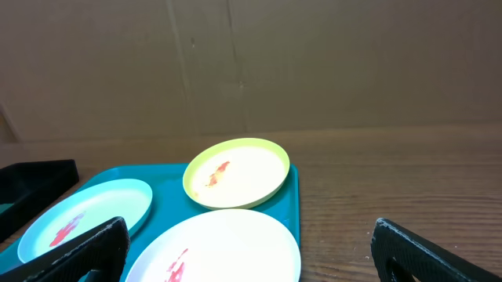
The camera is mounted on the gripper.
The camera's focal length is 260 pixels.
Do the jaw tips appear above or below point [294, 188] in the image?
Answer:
below
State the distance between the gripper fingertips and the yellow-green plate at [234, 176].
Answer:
0.361 m
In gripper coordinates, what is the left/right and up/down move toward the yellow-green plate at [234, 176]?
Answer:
0.028 m to the left, then 0.176 m down
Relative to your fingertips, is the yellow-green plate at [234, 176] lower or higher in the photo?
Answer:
higher
